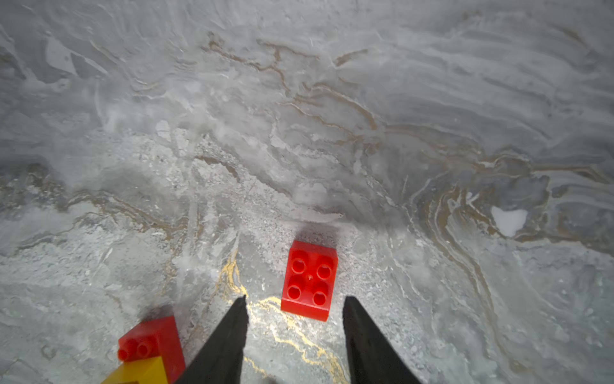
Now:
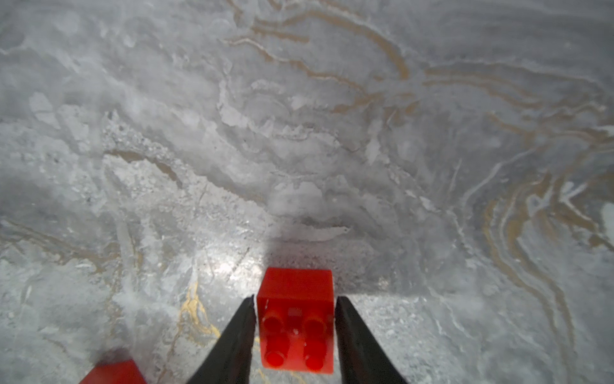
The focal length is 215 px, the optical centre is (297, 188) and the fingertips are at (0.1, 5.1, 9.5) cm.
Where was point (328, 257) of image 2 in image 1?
[328, 234]
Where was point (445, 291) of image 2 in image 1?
[405, 262]
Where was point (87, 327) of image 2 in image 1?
[145, 285]
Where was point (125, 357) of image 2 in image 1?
[168, 313]
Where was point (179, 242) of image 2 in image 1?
[230, 218]
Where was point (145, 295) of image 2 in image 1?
[197, 259]
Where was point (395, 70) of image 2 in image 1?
[369, 124]
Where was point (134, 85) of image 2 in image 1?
[223, 121]
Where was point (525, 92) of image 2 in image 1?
[438, 141]
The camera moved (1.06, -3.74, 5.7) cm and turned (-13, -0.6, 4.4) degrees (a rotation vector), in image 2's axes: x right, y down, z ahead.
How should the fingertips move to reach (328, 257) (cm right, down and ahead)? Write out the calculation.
Same point in image 1: (328, 234)
Lens distortion: small
Without the rotation = (328, 234) rotated by (13, 0.6, -4.4) degrees = (331, 182)
Disparity in y = 182 - 257 = -75 px
Pixels from centre = 182 - 188 = -6 px
Depth = (focal length × move down - pixels from centre × move ahead) / disparity = (215 × (-3.74) - (-6) × 5.7) / (-75) = (-804.1 - (-34.2)) / (-75) = -769.9 / (-75) = 10.3 cm
Right of the camera ≈ 1.5 cm
Down from the camera ≈ 3.1 cm
Offset = (right, down, depth) - fingertips = (1.5, 3.1, 10.3) - (0.1, 5.1, 9.5) = (1.4, -2.0, 0.8) cm
Between the fingers? no
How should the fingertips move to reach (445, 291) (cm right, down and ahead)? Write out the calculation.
Same point in image 1: (405, 262)
Lens distortion: small
Without the rotation = (405, 262) rotated by (13, 0.6, -4.4) degrees = (406, 203)
Disparity in y = 203 - 291 = -88 px
Pixels from centre = 203 - 188 = 15 px
Depth = (focal length × move down - pixels from centre × move ahead) / disparity = (215 × (-3.74) - 15 × 5.7) / (-88) = (-804.1 - 85.5) / (-88) = -889.6 / (-88) = 10.1 cm
Right of the camera ≈ 7.0 cm
Down from the camera ≈ 4.5 cm
Offset = (right, down, depth) - fingertips = (7.0, 4.5, 10.1) - (0.1, 5.1, 9.5) = (6.9, -0.6, 0.6) cm
Between the fingers? no
